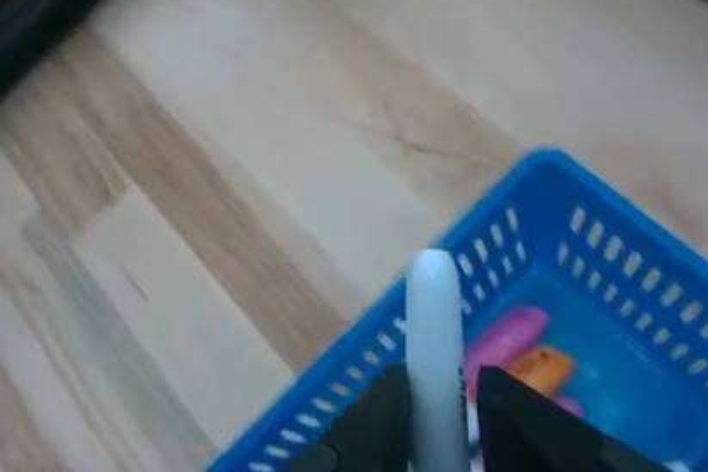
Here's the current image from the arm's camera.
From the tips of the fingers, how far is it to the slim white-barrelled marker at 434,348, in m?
Approximately 0.011 m.
